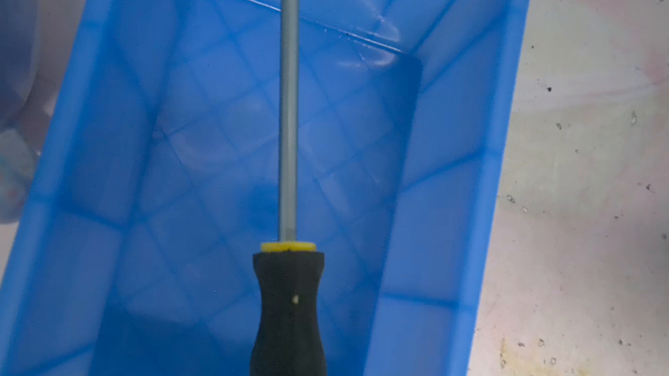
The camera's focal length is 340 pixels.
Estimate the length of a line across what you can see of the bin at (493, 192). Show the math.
True size ≈ 13.2 cm
Opposite edges: (33, 182), (485, 258)
Size in pixels = sqrt((485 - 33)^2 + (258 - 182)^2) = 458 px
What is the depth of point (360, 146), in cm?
16.2
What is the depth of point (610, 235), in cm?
18.1
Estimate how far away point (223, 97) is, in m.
0.155
